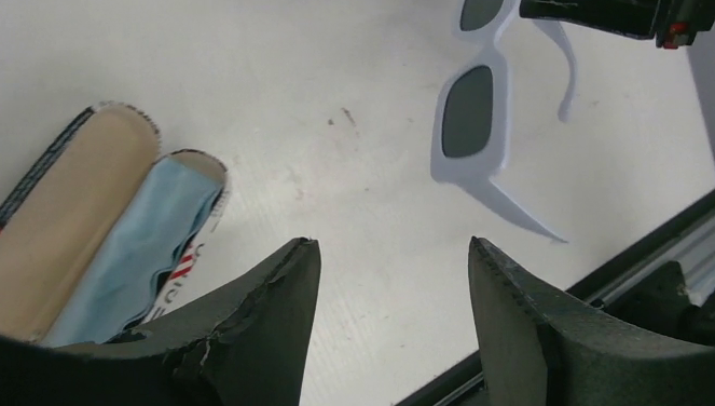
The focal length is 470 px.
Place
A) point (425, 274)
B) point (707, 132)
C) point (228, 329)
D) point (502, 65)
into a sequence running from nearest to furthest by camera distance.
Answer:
point (228, 329) < point (502, 65) < point (425, 274) < point (707, 132)

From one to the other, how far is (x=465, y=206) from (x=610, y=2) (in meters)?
0.21

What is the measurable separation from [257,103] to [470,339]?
0.905ft

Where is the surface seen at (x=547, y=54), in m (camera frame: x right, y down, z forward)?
(0.199, -0.154, 0.463)

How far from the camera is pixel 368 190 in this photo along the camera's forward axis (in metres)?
0.38

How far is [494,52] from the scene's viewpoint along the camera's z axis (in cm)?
22.9

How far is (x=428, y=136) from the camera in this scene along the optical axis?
403 millimetres

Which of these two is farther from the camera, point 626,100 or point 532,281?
point 626,100

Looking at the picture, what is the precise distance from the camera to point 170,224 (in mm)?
300

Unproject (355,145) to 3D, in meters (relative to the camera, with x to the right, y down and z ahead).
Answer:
(0.000, -0.045, 0.375)

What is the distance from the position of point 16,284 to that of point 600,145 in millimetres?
522

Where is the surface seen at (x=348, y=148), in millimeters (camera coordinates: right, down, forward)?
(-5, -43, 373)

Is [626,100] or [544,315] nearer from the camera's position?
[544,315]

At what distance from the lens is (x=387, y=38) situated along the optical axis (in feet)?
1.27

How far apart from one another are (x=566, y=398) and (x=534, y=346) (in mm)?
14

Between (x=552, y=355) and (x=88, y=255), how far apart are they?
0.29 m

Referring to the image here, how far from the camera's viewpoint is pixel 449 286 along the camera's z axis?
0.41 meters

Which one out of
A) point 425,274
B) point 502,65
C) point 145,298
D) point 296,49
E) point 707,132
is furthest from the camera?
point 707,132

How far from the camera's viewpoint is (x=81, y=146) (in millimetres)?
260

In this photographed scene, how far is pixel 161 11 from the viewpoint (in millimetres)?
320

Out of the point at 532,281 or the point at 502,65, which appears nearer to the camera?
the point at 532,281

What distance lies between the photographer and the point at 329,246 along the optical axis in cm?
36.5

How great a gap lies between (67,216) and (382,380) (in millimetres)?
254
